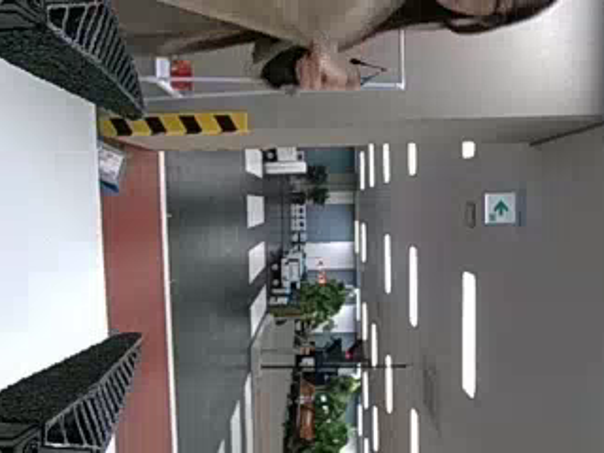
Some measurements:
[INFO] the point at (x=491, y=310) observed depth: 3.62 m
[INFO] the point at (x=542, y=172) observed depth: 2.74 m
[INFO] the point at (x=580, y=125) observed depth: 2.22 m
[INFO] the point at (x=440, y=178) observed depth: 5.07 m
